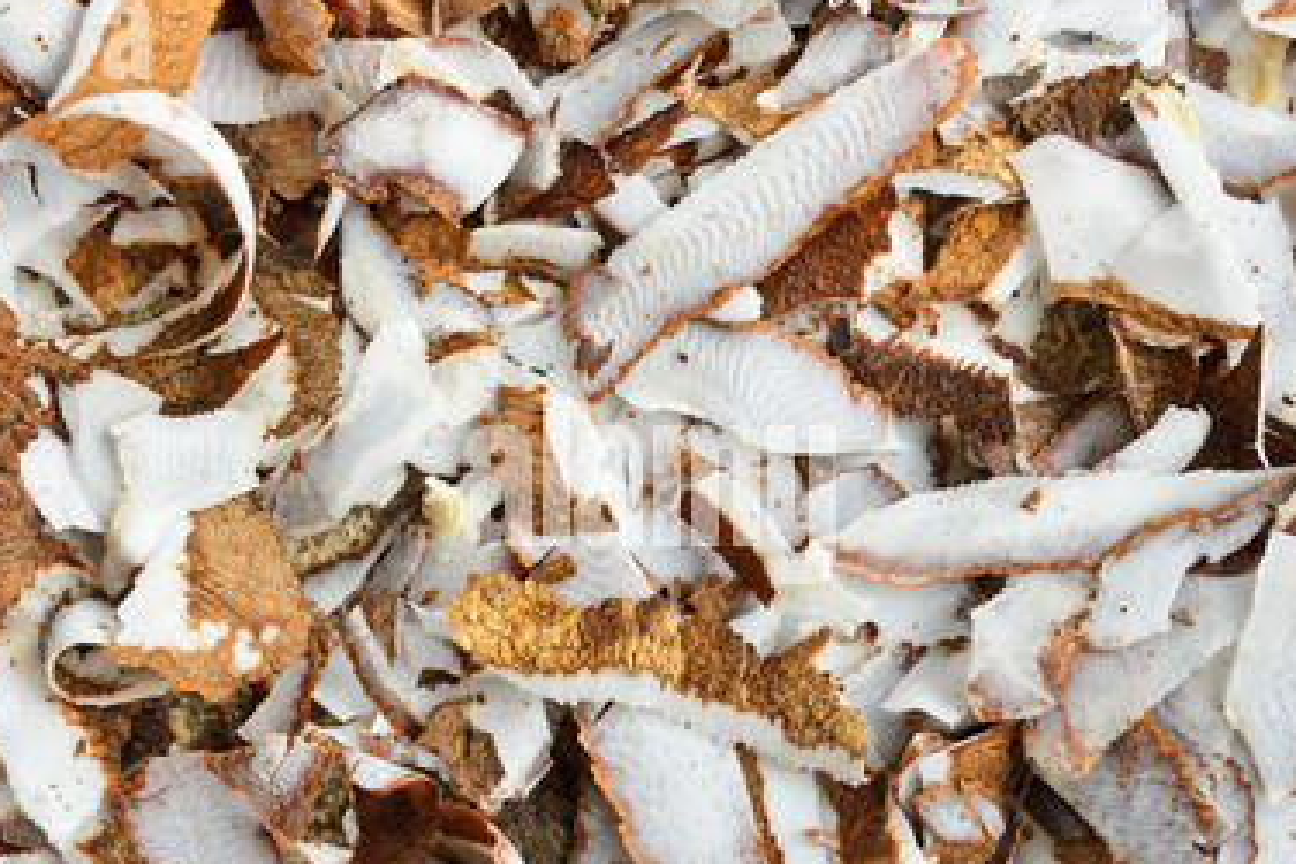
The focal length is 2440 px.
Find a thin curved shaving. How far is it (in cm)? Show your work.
Pixel: (1028, 523)
Endpoints: (834, 551), (1270, 478)
Apparent span = √((1270 - 834)² + (551 - 478)²) = 442 px
Physical span ≈ 6.2 cm
Distance = focal length × physical span / apparent span = 2440 × 6.2 / 442 = 34.2 cm
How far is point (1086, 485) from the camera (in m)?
0.344
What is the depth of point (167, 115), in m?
0.318
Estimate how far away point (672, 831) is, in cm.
33.2
